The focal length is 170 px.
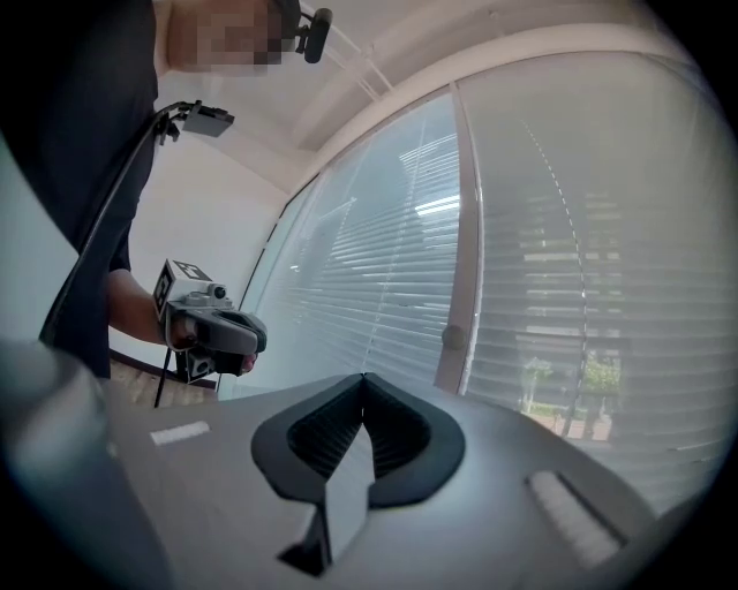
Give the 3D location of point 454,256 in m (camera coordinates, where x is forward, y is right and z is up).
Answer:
(0.273, 0.149, 0.056)

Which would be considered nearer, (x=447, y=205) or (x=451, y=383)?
(x=451, y=383)

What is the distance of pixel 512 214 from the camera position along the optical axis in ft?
0.697

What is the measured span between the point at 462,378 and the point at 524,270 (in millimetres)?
160

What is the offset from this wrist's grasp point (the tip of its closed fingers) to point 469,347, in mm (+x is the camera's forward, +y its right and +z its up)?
(88, 136, -20)

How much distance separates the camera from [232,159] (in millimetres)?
1304

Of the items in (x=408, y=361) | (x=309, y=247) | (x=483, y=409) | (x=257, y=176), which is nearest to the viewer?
(x=483, y=409)

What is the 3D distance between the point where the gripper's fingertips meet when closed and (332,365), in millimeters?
316

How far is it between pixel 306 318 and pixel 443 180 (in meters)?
0.548

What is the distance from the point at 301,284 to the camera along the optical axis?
2.150 feet

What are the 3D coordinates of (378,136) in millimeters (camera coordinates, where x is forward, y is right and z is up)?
(781, 68, 844)

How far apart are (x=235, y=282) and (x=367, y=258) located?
5.184 ft

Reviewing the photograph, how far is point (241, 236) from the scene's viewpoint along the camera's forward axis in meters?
1.454

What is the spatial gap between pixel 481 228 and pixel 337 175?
3.080ft

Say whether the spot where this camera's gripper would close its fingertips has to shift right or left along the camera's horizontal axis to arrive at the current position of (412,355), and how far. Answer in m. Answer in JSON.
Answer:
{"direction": "right", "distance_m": 0.080}

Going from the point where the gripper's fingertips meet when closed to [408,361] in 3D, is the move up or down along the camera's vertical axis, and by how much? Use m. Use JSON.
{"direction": "down", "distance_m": 0.062}

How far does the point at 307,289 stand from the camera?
605 millimetres

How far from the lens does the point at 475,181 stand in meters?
0.274

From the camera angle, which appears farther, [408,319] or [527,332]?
[408,319]

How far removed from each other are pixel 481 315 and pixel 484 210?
0.591ft

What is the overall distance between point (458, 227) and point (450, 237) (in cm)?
2.5

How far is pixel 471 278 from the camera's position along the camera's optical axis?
0.734 feet

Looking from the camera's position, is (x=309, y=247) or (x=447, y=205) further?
(x=309, y=247)

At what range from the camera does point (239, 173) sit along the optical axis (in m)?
1.376

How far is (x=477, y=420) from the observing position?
0.145 meters

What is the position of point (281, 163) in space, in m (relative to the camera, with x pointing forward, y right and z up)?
(1.681, -0.997, 1.496)

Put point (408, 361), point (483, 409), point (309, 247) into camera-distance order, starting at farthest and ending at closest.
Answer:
point (309, 247)
point (408, 361)
point (483, 409)
